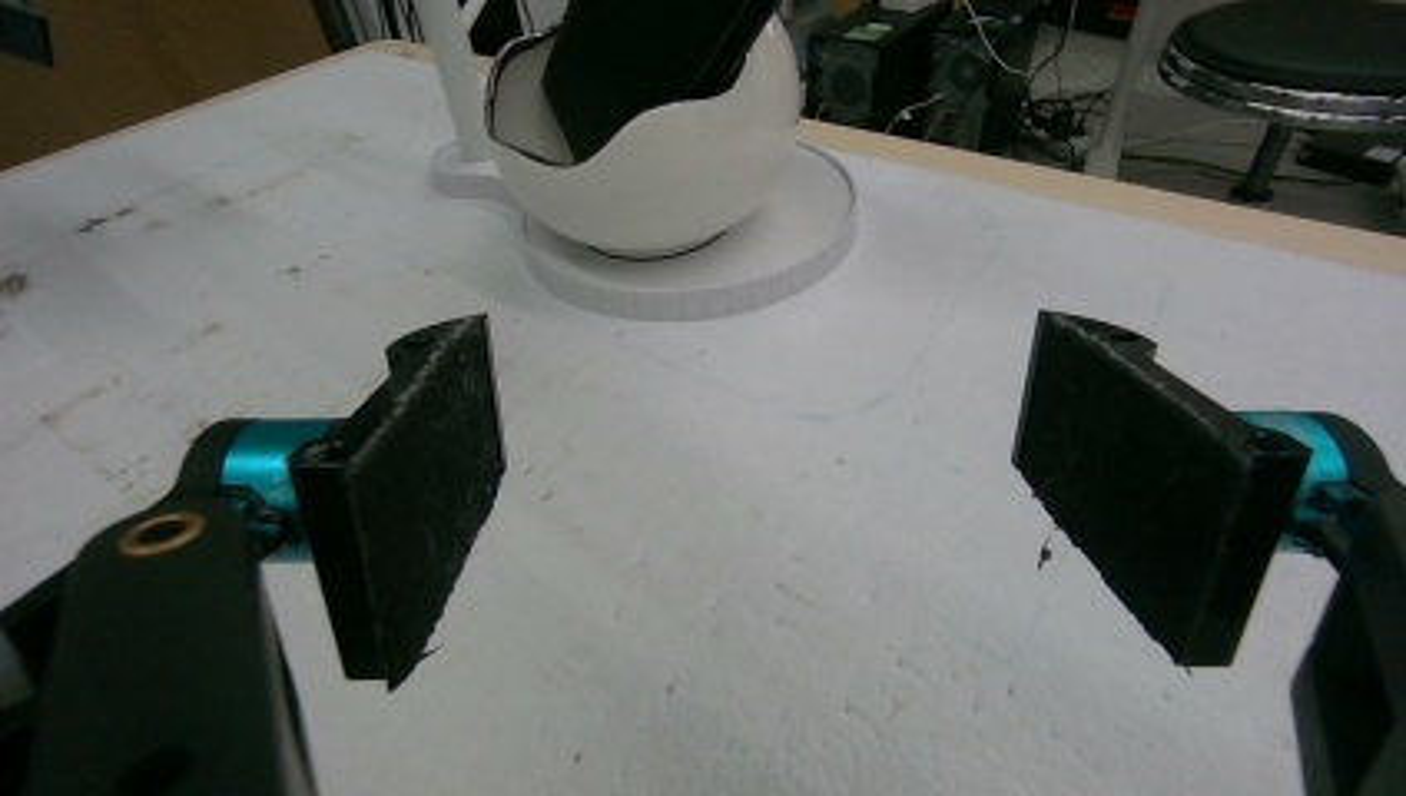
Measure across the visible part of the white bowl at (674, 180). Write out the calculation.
Real size ≈ 12.3 cm
Edges: (491, 150), (795, 132)
Apparent size = √((795 - 491)² + (150 - 132)²) = 305 px
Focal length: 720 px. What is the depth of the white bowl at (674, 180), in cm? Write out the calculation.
Depth = focal length · real size / apparent size = 720 · 12.3 / 305 = 29.0 cm
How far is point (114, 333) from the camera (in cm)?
33.6
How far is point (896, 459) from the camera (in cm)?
24.0
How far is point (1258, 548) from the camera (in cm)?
7.5
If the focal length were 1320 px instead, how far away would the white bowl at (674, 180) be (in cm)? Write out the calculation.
Depth = focal length · real size / apparent size = 1320 · 12.3 / 305 = 53.2 cm
